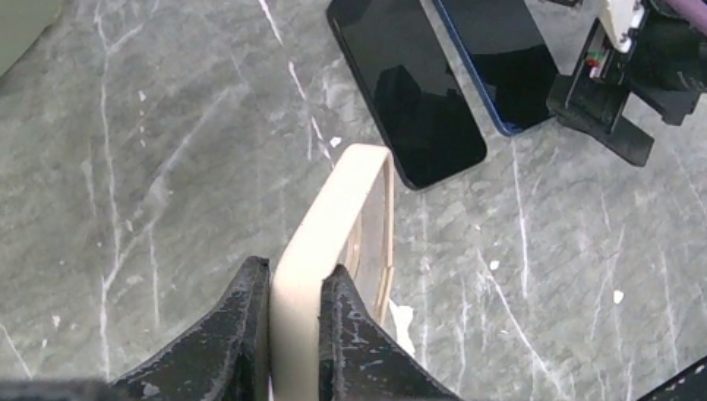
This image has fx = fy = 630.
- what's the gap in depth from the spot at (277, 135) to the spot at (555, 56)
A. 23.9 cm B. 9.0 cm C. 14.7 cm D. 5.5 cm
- B.
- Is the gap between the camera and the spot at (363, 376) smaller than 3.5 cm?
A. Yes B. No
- B.
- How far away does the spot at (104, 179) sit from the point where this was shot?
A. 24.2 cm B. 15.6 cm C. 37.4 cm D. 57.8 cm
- C.
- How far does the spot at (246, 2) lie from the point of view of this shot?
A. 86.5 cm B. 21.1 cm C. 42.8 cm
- C.
